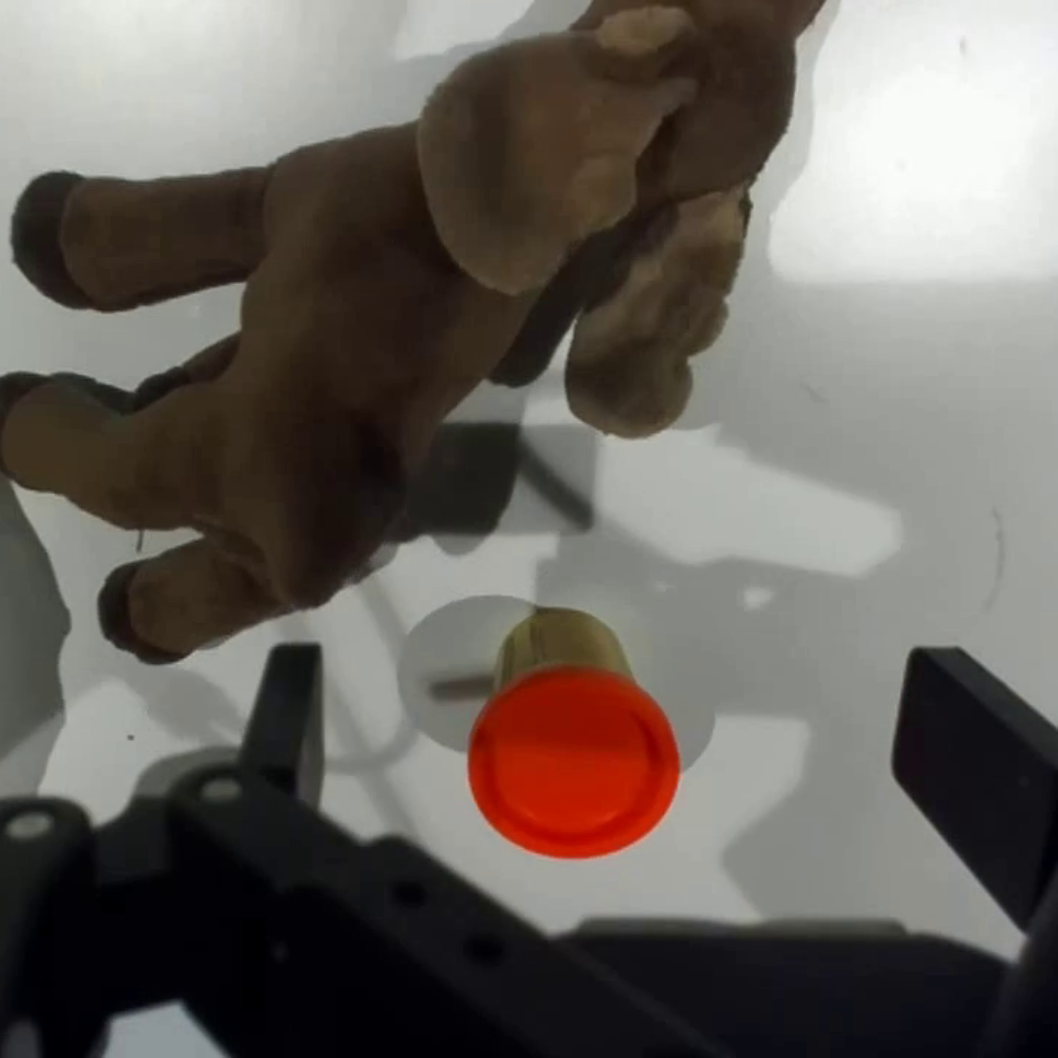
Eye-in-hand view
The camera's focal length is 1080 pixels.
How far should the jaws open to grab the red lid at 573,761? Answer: approx. 0.051 m
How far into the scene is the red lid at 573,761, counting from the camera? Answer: approx. 0.268 m
